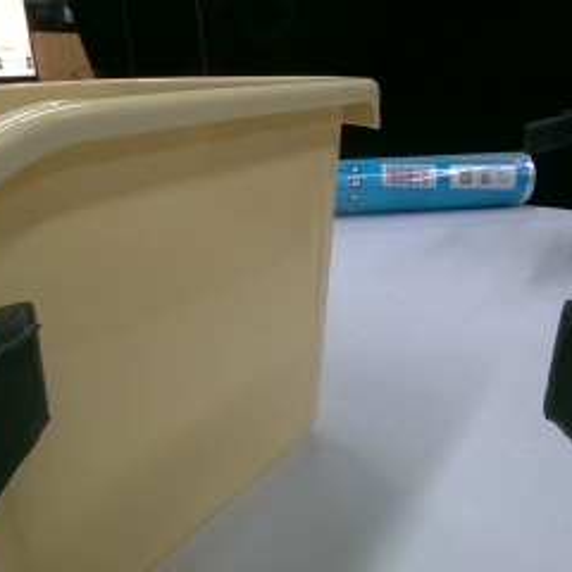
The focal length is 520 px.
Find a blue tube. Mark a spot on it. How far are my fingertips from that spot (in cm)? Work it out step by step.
Where the fingertips would meet: pixel (290, 315), depth ≈ 11.2 cm
Blue tube: pixel (482, 179), depth ≈ 55.4 cm
Ahead = object depth − fingertip depth = 55.4 − 11.2 = 44.2 cm
Right of the fingertips ≈ 25.0 cm
Down from the fingertips ≈ -12.0 cm
Straight-line distance = √(ahead² + right² + down²) = √(44.2² + 25.0² + (-12.0)²) = 52.2 cm
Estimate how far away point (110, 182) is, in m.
0.121
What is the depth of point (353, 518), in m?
0.197
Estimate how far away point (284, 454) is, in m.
0.229
